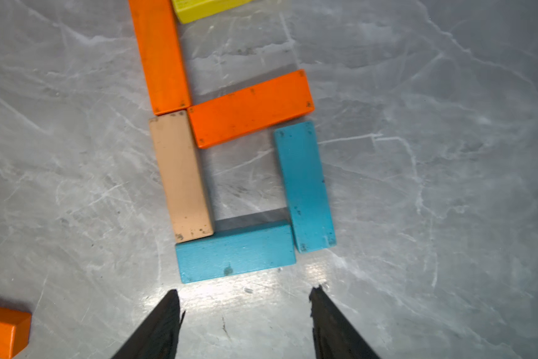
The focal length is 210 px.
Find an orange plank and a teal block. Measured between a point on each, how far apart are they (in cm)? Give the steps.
Orange plank: at (278, 100), depth ≈ 15.3 cm
Teal block: at (243, 250), depth ≈ 15.9 cm
Gap across the image ≈ 10.7 cm
Depth gap = 15.9 − 15.3 = 0.6 cm
Distance = √(gap across the image² + depth gap²) = √(10.7² + 0.6²) = 10.7 cm
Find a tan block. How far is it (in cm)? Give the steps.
Pixel: (178, 161)
Edge pixels: (162, 180), (201, 171)
Size in pixels = √((201 − 162)² + (180 − 171)²) = 40 px
True size ≈ 3.1 cm
Depth = focal length × true size ÷ size in pixels = 210 × 3.1 ÷ 40 = 16.3 cm
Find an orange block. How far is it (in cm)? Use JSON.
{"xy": [7, 325], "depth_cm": 16.8}
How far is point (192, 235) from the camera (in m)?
0.16
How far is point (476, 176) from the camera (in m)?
0.17
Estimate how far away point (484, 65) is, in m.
0.17
